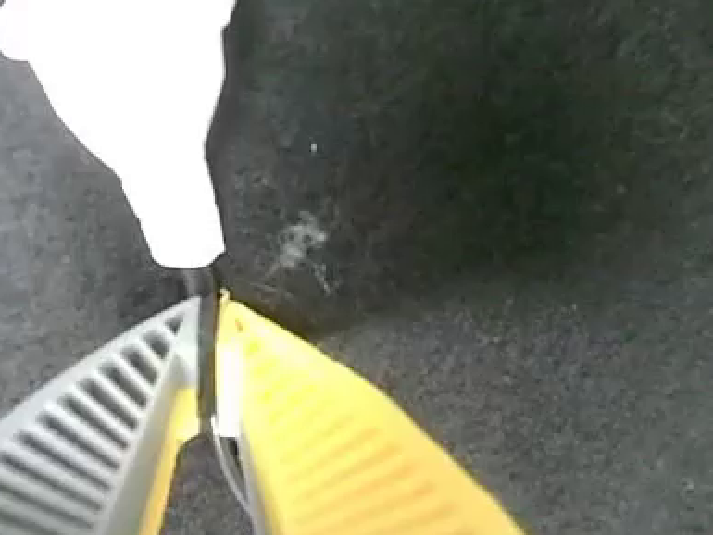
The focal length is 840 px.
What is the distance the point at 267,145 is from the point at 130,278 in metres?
0.036

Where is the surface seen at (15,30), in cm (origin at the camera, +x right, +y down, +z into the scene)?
(-4.5, -3.1, 10.5)

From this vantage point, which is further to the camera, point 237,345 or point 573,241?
point 573,241

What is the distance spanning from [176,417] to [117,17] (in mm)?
54

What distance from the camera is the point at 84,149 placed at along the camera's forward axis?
0.410 feet

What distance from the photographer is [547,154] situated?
13.8cm

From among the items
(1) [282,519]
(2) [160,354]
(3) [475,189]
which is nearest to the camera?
(1) [282,519]

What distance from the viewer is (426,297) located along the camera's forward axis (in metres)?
0.153

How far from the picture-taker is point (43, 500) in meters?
0.087

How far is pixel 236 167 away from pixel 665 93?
6.7 cm

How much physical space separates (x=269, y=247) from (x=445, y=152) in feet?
0.105

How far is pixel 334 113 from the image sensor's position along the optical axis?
0.412 ft

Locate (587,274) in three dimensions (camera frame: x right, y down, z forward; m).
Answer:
(0.040, 0.001, 0.156)

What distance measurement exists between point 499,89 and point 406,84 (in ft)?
0.048

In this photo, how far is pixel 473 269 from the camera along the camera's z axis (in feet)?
0.494

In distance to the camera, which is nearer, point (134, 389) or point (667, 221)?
point (134, 389)

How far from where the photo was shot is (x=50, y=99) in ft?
0.365

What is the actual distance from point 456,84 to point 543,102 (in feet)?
0.047

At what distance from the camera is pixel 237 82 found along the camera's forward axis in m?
0.119

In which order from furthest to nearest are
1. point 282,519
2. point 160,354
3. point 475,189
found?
point 475,189, point 160,354, point 282,519

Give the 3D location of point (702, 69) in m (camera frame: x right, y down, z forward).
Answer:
(0.052, -0.030, 0.134)

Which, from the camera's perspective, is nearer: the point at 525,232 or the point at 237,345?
the point at 237,345

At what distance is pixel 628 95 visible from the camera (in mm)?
135
